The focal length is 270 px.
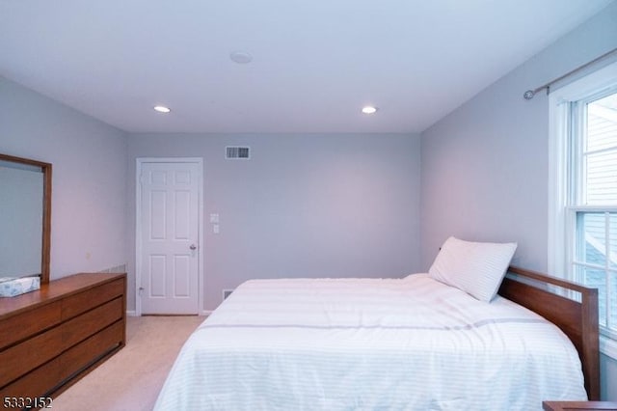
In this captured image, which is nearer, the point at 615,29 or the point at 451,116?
the point at 615,29

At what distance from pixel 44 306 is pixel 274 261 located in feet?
7.09

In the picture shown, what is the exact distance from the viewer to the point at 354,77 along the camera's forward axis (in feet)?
6.78

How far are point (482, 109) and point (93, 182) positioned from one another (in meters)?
3.93

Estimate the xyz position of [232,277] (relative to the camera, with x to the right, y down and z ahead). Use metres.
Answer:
(-0.98, 0.93, 3.55)

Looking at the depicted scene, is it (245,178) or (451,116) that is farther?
(245,178)

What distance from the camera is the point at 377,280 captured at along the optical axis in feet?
8.63

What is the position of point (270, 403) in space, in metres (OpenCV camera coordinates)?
(-0.18, 0.95, 1.31)

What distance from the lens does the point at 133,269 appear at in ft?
11.6

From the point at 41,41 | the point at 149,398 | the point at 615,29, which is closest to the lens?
the point at 615,29

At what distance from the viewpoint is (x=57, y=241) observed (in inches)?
100

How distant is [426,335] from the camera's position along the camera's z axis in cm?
143

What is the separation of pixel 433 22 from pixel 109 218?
3.68 metres

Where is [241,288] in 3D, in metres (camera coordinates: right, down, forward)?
(-0.57, 0.71, 2.32)

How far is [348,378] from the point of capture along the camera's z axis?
1316mm

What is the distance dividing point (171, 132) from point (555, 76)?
149 inches

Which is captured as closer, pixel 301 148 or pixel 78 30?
pixel 78 30

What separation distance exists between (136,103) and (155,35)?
1267 millimetres

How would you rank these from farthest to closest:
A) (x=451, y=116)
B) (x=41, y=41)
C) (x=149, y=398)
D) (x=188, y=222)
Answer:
(x=188, y=222)
(x=451, y=116)
(x=149, y=398)
(x=41, y=41)

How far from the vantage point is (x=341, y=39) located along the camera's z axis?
5.25 feet

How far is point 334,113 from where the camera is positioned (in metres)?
2.84

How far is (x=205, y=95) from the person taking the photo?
2.38 m

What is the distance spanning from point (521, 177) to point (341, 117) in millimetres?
1710
